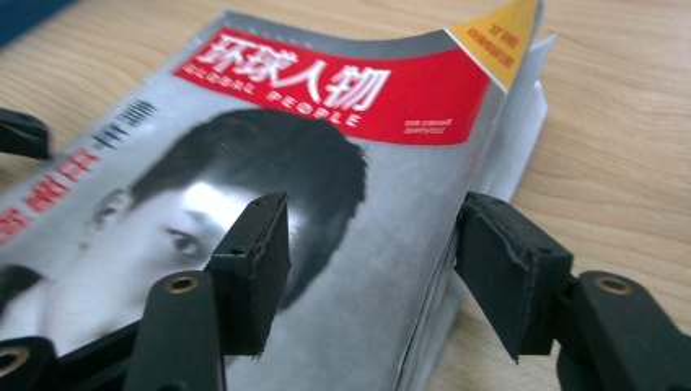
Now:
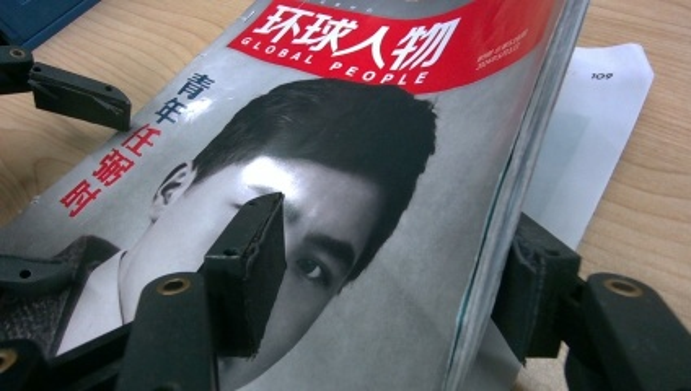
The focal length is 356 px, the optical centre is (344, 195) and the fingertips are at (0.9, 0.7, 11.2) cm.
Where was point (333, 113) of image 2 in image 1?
[269, 142]
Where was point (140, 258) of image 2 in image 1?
[67, 285]
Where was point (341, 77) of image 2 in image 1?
[279, 107]
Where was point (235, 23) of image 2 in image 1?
[180, 51]
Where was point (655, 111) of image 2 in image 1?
[550, 126]
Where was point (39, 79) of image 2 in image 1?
out of view
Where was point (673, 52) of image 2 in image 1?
[563, 77]
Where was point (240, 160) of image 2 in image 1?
[177, 186]
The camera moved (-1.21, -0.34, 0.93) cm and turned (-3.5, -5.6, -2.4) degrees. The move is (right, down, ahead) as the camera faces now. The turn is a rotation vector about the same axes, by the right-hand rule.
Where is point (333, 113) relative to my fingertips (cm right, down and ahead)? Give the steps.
Match in image 1: (269, 142)
Lens distortion: small
With the camera's turn undone = (269, 142) rotated by (3.5, 5.6, 2.4) degrees = (307, 118)
Shift in x = 307 − 333 = -26 px
Pixels from centre = 307 − 344 = -37 px
Depth = (focal length × move right − pixels from centre × move ahead) / shift = (356 × (-1.21) − (-37) × 0.93) / (-26) = (-430.76 − (-34.41)) / (-26) = -396.35 / (-26) = 15.2 cm
Right of the camera = (x − centre x) × depth / focal length = (333 − 344) × 15.2 / 356 = -0.5 cm
Down from the camera = (y − centre y) × depth / focal length = (113 − 195) × 15.2 / 356 = -3.5 cm
Offset = (right, down, depth) − fingertips = (-0.5, -3.5, 15.2) − (0.9, 0.7, 11.2) = (-1.4, -4.2, 4.0) cm
Is that point where the fingertips would close? no
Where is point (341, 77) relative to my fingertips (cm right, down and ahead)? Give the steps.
Match in image 1: (279, 107)
Lens distortion: small
With the camera's turn undone = (279, 107) rotated by (3.5, 5.6, 2.4) degrees = (318, 83)
Shift in x = 318 − 341 = -23 px
Pixels from centre = 318 − 344 = -26 px
Depth = (focal length × move right − pixels from centre × move ahead) / shift = (356 × (-1.21) − (-26) × 0.93) / (-23) = (-430.76 − (-24.18)) / (-23) = -406.58 / (-23) = 17.7 cm
Right of the camera = (x − centre x) × depth / focal length = (341 − 344) × 17.7 / 356 = -0.1 cm
Down from the camera = (y − centre y) × depth / focal length = (77 − 195) × 17.7 / 356 = -5.9 cm
Offset = (right, down, depth) − fingertips = (-0.1, -5.9, 17.7) − (0.9, 0.7, 11.2) = (-1.0, -6.6, 6.5) cm
Is that point where the fingertips would close? no
